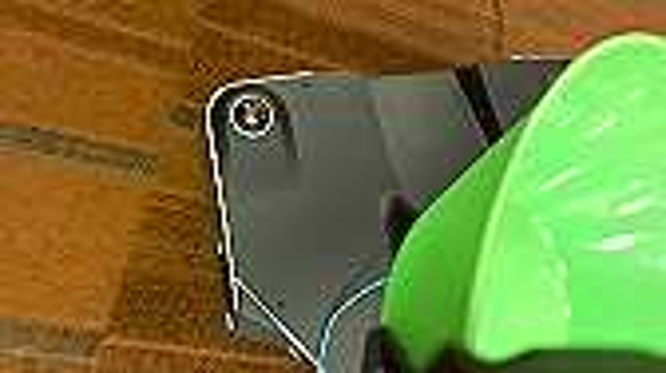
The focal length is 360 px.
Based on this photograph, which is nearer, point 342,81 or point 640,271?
point 640,271

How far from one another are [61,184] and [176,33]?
1.189 ft

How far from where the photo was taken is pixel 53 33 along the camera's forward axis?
67.7cm

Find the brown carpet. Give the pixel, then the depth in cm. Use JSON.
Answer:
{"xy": [89, 208], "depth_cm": 64.6}

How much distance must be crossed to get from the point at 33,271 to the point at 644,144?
80.8 centimetres

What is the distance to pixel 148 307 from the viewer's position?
0.643 m

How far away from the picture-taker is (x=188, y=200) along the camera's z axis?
686 millimetres

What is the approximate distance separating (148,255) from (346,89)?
0.467 meters

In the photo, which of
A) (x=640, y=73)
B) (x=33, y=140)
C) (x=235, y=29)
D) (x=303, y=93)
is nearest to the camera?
(x=640, y=73)

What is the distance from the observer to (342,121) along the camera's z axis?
1.620ft

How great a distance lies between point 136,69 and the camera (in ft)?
2.309

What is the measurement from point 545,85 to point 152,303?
2.560 feet

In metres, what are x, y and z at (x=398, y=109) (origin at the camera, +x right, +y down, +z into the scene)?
(0.099, -0.117, 0.544)

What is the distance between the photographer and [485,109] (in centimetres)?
57.2

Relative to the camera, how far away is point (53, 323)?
0.607 metres

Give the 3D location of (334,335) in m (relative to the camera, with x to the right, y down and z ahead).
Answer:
(0.002, 0.165, 0.399)

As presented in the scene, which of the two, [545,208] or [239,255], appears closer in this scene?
[545,208]

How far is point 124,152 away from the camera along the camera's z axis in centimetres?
67.5
